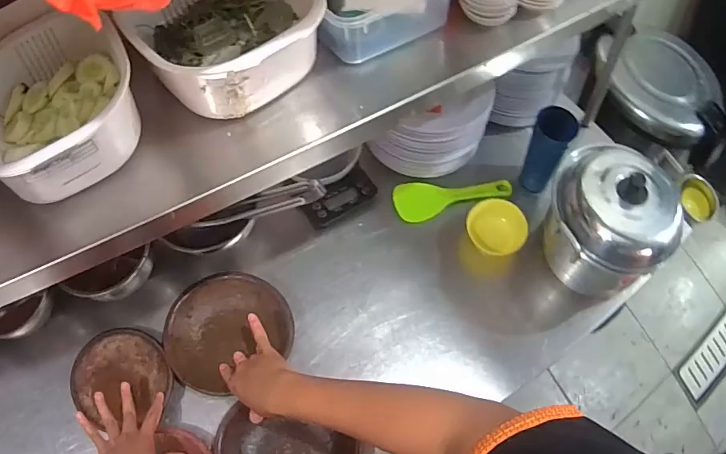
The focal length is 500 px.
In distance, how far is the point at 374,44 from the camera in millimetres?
529

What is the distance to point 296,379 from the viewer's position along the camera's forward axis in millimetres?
548

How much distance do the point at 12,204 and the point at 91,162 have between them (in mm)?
133

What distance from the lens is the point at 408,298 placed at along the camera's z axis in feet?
2.605

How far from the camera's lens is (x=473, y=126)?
2.714ft

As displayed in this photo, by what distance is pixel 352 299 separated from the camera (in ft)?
2.605

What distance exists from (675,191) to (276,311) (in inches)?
25.31

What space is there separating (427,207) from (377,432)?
0.456 m

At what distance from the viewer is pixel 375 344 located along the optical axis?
0.759 metres

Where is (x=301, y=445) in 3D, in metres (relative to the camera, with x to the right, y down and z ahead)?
(-0.073, 0.317, 0.658)

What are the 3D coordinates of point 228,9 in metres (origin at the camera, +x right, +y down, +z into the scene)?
(-0.155, -0.257, 0.528)

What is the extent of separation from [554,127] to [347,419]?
548mm

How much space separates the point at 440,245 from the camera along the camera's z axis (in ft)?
2.731

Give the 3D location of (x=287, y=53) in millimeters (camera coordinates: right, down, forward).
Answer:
(-73, -173, 469)

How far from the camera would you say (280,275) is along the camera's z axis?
815mm

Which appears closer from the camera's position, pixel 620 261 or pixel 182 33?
pixel 182 33

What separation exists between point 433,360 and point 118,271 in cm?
51.7

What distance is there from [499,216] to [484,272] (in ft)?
0.312

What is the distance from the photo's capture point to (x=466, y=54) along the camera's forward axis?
606mm
